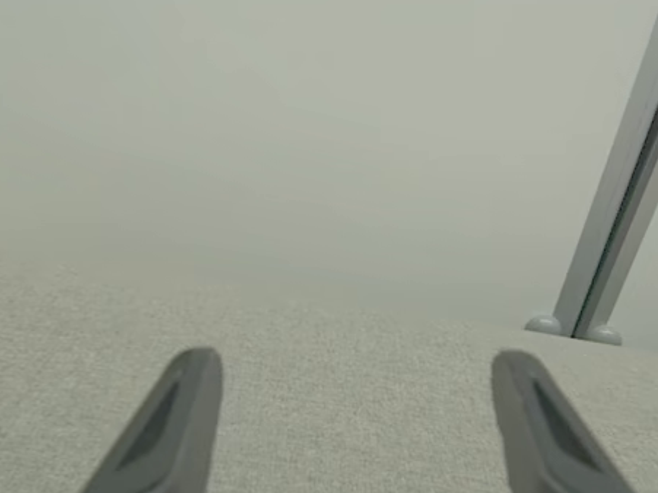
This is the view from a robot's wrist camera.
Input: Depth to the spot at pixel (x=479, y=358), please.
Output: 0.428m
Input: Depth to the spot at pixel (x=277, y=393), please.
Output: 0.359m
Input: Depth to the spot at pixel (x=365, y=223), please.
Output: 0.757m
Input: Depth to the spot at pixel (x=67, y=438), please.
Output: 0.309m
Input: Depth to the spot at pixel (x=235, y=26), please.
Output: 0.694m
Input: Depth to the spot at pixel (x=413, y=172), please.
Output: 0.730m
